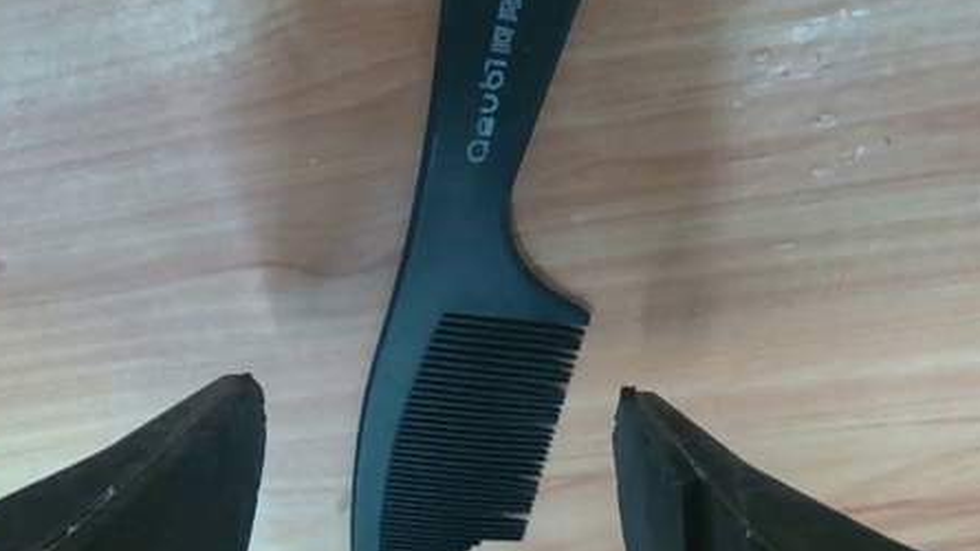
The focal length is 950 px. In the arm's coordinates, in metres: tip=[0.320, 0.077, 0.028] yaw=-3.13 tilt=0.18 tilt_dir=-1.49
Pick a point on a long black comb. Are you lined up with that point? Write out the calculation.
Long black comb: at (478, 344)
Going straight down, the gripper lands at: (438, 343)
Offset right in the picture ≈ 0.006 m
Offset up in the picture ≈ 0.000 m
Picture right, in the arm's axes = (cos(yaw), sin(yaw)) = (cos(-3.13), sin(-3.13)) = (-1.000, -0.012)
Picture up, in the arm's axes = (-sin(yaw), cos(yaw)) = (0.012, -1.000)
Move = offset right × picture right + offset up × picture up = 0.006 × (-1.000, -0.012) + 0.000 × (0.012, -1.000) = (-0.006, 0.000) m
Goal = tip + move = (0.320, 0.077) + (-0.006, 0.000) = (0.314, 0.077) m
Length of the move = √((-0.006)² + 0.000²) = 0.006 m
Lined up (within 0.02 m)? 0.006 < 0.02, so yes
